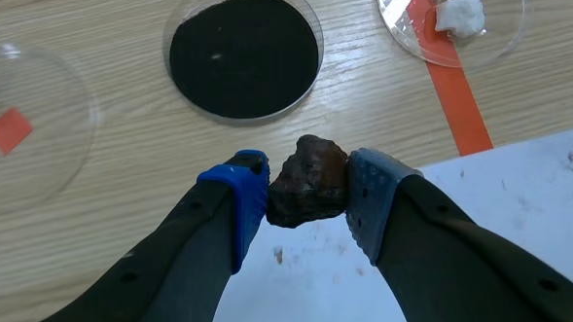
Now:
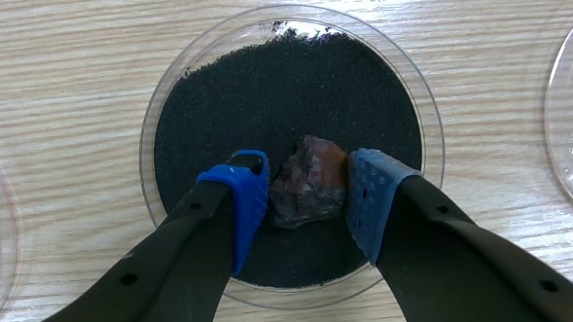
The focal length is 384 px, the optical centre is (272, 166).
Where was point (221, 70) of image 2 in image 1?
[201, 14]
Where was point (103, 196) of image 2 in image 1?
[142, 86]
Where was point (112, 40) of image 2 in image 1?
[143, 9]
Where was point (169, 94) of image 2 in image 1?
[175, 29]
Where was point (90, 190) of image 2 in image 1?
[135, 83]
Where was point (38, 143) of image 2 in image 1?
[105, 64]
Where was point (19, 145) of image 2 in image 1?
[95, 66]
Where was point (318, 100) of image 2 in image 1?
[255, 19]
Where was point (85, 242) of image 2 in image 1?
[133, 112]
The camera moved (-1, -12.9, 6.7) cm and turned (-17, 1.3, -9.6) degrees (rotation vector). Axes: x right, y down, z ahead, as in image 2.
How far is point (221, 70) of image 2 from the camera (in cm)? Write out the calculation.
In image 1: (201, 14)
Lens distortion: small
With the camera's turn undone = (201, 14) rotated by (17, -1.3, 9.6) degrees = (220, -155)
Parallax in y = -155 - 70 = -225 px
Pixels from centre = -155 - 166 = -321 px
Depth = (focal length * move down - pixels from centre * move ahead) / parallax = (384 * (-12.9) - (-321) * 6.7) / (-225) = (-4953.6 - (-2150.7)) / (-225) = -2802.9 / (-225) = 12.5 cm
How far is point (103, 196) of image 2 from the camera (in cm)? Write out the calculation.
In image 1: (142, 86)
Lens distortion: small
With the camera's turn undone = (142, 86) rotated by (17, -1.3, 9.6) degrees = (143, -71)
Parallax in y = -71 - 196 = -267 px
Pixels from centre = -71 - 166 = -237 px
Depth = (focal length * move down - pixels from centre * move ahead) / parallax = (384 * (-12.9) - (-237) * 6.7) / (-267) = (-4953.6 - (-1587.9)) / (-267) = -3365.7 / (-267) = 12.6 cm
